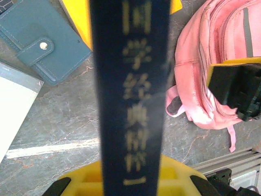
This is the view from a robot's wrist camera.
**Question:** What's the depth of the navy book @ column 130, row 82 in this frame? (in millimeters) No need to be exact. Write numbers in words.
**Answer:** forty-four millimetres

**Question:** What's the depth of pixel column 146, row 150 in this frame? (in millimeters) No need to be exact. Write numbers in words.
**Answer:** forty-nine millimetres

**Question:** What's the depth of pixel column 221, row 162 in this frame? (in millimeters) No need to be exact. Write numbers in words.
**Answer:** five hundred six millimetres

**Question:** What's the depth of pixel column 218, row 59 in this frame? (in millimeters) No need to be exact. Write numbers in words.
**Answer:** three hundred fifteen millimetres

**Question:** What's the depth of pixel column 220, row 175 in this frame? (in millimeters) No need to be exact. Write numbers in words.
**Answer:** four hundred ninety-nine millimetres

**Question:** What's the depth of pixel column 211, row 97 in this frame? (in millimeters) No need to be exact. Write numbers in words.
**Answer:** two hundred ninety-seven millimetres

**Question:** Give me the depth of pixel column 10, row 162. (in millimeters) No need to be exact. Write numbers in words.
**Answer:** two hundred thirty-four millimetres

